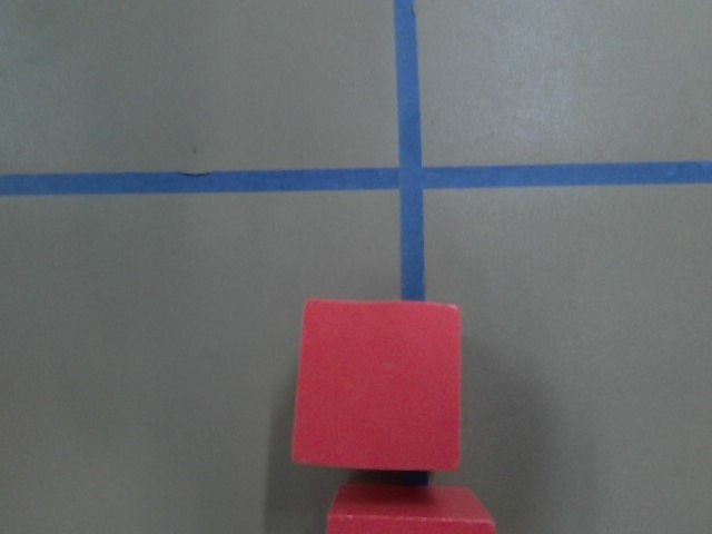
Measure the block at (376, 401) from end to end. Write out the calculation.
Physical size ≈ 5.1 cm
Endpoints: (375, 468), (379, 301)
Size in pixels = √((379 - 375)² + (468 - 301)²) = 167 px
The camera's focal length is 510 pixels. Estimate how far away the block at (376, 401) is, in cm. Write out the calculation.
Depth = focal length × physical size / size in pixels = 510 × 5.1 / 167 = 15.6 cm
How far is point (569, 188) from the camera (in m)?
0.219
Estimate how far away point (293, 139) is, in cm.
23.2
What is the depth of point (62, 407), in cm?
21.4
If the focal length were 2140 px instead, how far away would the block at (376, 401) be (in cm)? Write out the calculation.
Depth = focal length × physical size / size in pixels = 2140 × 5.1 / 167 = 65.4 cm
